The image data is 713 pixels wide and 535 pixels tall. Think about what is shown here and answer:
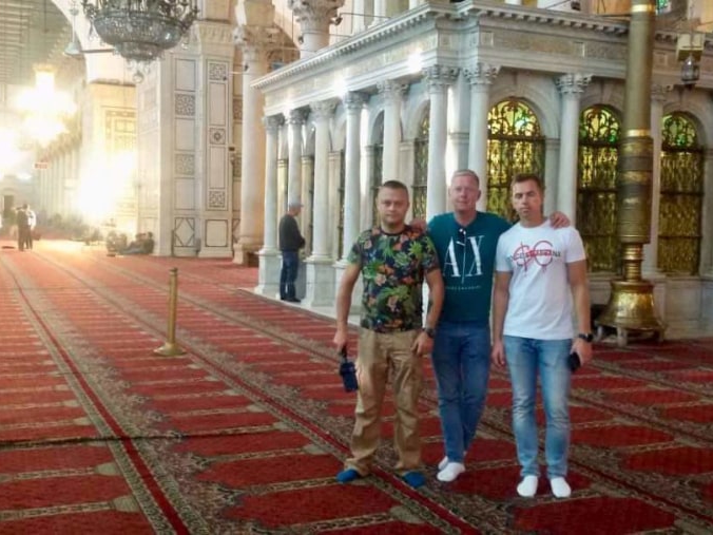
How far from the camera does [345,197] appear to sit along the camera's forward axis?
11167 mm

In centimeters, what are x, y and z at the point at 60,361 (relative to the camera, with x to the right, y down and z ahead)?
(-228, 73, 722)

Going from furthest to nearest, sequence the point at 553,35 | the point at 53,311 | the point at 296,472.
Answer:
the point at 53,311 → the point at 553,35 → the point at 296,472

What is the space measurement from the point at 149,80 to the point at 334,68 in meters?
14.2

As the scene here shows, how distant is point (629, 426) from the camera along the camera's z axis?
5275mm

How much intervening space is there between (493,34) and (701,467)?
17.3ft

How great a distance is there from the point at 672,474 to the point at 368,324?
162 centimetres

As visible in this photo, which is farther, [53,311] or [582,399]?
[53,311]

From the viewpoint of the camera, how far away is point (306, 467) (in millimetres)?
4323

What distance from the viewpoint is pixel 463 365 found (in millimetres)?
4080

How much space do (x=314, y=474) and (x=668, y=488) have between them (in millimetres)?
1581

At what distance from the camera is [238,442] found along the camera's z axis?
4777 millimetres

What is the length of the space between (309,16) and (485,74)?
5.29m

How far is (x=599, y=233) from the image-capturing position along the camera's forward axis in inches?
378

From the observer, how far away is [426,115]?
979 cm

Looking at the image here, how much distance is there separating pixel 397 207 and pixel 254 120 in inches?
659

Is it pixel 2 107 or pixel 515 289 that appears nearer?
pixel 515 289

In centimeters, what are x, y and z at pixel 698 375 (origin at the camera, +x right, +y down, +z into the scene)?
(267, 84, 714)

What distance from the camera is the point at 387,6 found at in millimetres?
12704

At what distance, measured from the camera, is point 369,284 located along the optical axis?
13.1 ft

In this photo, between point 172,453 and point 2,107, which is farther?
point 2,107

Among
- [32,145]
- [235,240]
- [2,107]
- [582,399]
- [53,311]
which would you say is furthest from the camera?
[2,107]

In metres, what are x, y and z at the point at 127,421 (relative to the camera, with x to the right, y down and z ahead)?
(-1.27, 0.86, 5.18)
